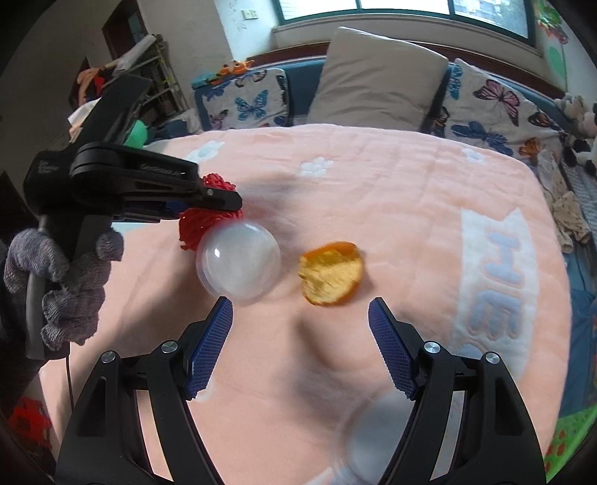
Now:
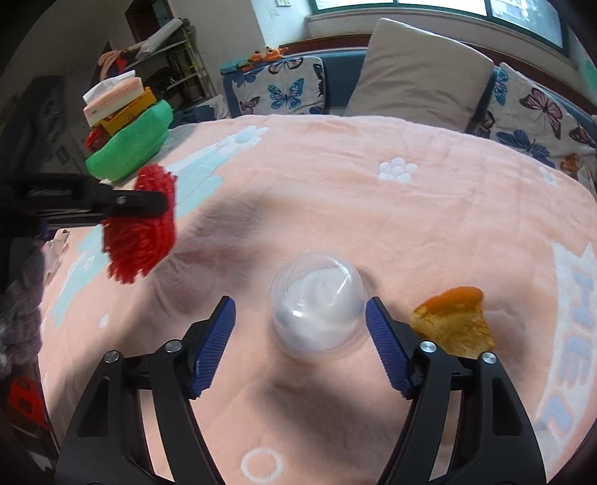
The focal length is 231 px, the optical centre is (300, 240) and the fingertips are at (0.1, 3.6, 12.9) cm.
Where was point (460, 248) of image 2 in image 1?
[352, 219]
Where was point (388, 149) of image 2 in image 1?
[311, 151]
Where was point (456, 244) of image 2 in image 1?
[349, 216]
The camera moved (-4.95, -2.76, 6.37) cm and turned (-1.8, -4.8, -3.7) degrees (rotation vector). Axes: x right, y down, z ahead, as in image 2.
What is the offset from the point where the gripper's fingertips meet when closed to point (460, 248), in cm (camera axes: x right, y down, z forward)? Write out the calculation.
In image 1: (352, 219)
Lens distortion: too large to triangulate
Estimated depth ≈ 13.9 cm
Right of the camera ≈ 11.7 cm
Down from the camera ≈ 0.6 cm
From the fingertips = (right, down, depth) - fingertips = (11.7, 0.6, 13.9) - (0.1, 3.6, 12.9) = (11.6, -3.0, 1.0) cm
Between the fingers? no
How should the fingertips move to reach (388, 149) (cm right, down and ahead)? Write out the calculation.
In image 1: (311, 151)
Lens distortion: too large to triangulate
Estimated depth ≈ 23.3 cm
Right of the camera ≈ 9.9 cm
Down from the camera ≈ -10.3 cm
From the fingertips = (right, down, depth) - fingertips = (9.9, -10.3, 23.3) - (0.1, 3.6, 12.9) = (9.8, -13.9, 10.4) cm
Between the fingers? no
